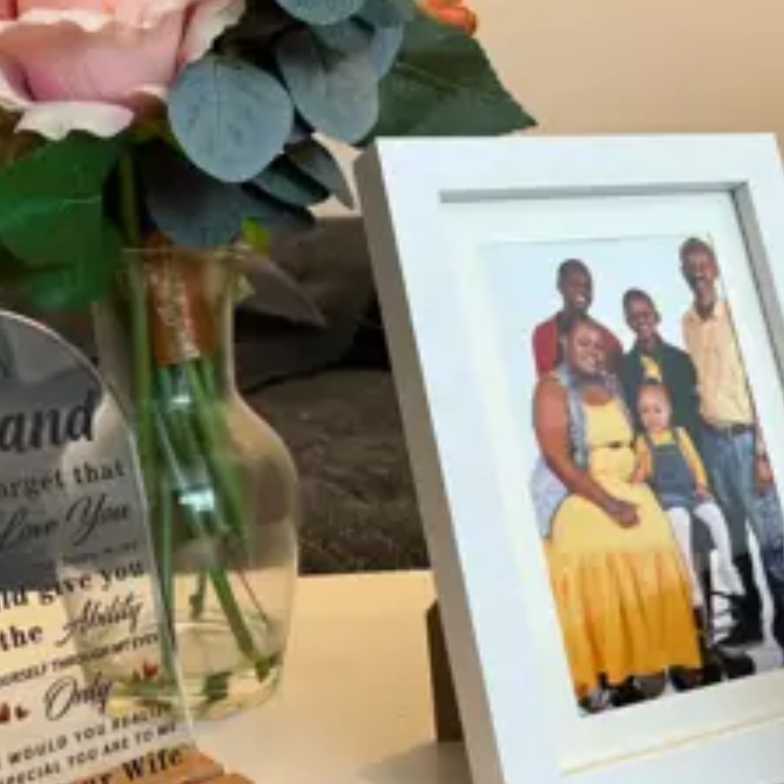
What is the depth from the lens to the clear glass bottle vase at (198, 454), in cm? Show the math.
Edges: (150, 247), (262, 702)
Actual size across the view ≈ 23.7 cm
Apparent size = √((262 − 150)² + (702 − 247)²) = 469 px
Focal length ≈ 1460 px
Distance = focal length × actual size ÷ apparent size = 1460 × 23.7 ÷ 469 = 73.8 cm
